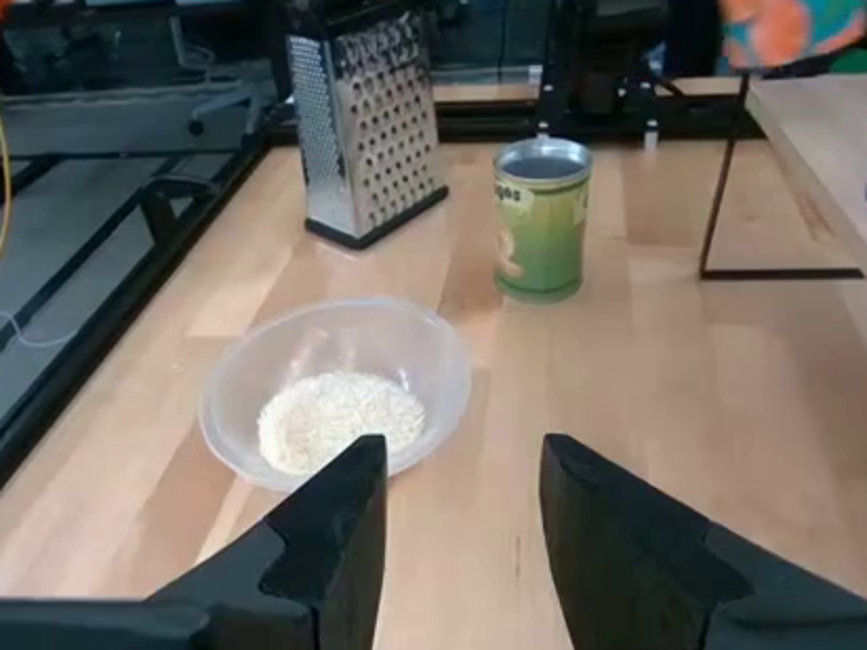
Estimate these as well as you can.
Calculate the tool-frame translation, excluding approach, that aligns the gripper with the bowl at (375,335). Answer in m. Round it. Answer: The alignment correction needed for the bowl at (375,335) in the gripper's frame is 0.03 meters to the left and 0.09 meters down.
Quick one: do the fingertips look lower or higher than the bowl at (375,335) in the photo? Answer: The fingertips are lower in the photo.
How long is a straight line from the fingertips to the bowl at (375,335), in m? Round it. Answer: Measured from the fingertips, the bowl is 0.34 meters away.
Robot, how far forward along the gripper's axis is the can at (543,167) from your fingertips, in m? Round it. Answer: The gripper's remaining advance to be level with the can at (543,167) is 0.39 meters.
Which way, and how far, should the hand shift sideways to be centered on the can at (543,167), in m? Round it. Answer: The horizontal offset in the image from the tool tip to the can at (543,167) is 0.09 meters to the right.
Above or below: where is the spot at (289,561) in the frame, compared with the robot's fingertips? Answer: The spot at (289,561) appears below the robot's fingertips in the frame.
